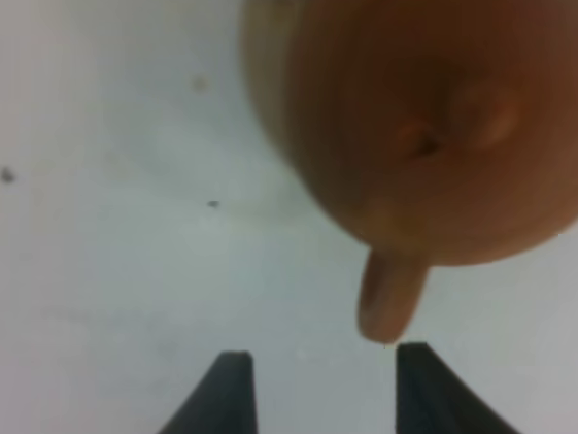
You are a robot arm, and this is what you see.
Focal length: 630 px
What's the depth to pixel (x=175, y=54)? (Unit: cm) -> 20.4 centimetres
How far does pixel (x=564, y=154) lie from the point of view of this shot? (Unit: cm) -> 14.2 centimetres
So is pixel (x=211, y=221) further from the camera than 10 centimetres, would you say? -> Yes
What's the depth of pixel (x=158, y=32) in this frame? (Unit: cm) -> 20.2 centimetres
